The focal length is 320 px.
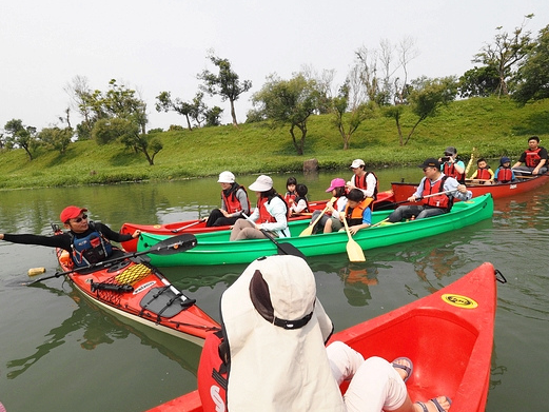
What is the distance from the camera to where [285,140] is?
3612 centimetres

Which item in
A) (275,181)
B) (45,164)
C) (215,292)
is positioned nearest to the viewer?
(215,292)

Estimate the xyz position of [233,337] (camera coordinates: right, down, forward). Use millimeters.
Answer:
(-154, 493, 1191)

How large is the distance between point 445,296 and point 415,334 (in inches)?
18.9

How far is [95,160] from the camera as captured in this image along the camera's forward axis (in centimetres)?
4020

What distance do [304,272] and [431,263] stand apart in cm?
539

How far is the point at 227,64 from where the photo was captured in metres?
40.1

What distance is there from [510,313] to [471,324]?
1.87 metres

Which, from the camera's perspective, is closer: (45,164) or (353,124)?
(353,124)

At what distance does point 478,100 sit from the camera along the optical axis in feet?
119

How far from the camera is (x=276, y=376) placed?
1131 millimetres

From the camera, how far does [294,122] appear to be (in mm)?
31062

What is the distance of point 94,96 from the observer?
45.0 meters

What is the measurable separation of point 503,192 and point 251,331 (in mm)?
11678

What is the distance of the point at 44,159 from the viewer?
4343 cm

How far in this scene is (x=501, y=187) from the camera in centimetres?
1003

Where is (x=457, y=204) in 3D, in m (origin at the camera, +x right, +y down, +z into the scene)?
(4.34, -0.03, 7.49)

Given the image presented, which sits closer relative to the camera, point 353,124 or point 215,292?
point 215,292

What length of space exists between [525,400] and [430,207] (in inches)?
194

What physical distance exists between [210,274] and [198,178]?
19.9 meters

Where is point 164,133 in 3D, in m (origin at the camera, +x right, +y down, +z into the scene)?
(-15.58, -10.37, 44.77)

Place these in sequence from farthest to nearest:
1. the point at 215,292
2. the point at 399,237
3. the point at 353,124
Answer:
the point at 353,124
the point at 399,237
the point at 215,292
